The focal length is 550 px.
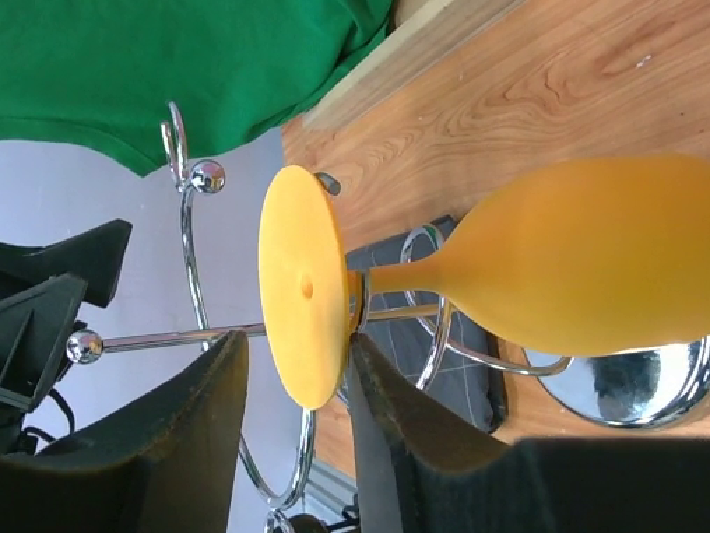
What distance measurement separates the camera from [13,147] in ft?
2.378

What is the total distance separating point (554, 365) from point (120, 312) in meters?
0.623

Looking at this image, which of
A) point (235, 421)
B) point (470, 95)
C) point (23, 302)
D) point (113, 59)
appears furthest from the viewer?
point (113, 59)

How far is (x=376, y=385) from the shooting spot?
105mm

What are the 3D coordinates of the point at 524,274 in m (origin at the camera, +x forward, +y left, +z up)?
(0.187, -0.057, -0.003)

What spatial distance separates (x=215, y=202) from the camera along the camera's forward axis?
0.846m

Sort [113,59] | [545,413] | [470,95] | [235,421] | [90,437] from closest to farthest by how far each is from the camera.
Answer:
1. [90,437]
2. [235,421]
3. [545,413]
4. [470,95]
5. [113,59]

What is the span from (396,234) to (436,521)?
1.715ft

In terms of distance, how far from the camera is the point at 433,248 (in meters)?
0.467

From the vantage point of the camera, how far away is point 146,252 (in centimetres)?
79.4

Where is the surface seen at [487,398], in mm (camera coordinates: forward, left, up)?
(427, -102, -102)

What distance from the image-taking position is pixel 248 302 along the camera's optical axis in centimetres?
85.6

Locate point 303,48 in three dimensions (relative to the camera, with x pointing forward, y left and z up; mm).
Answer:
(540, 51, 216)

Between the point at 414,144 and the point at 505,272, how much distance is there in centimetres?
36.2

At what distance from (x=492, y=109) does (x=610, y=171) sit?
0.245m

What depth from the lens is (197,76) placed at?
55.2 centimetres

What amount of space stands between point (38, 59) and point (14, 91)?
0.039 metres

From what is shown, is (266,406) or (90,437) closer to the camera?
(90,437)

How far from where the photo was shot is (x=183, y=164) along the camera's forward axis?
0.237 m

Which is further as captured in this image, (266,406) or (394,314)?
(266,406)

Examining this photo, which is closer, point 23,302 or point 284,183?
point 284,183

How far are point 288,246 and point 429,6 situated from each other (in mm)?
306

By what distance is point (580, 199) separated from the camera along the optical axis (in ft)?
0.634
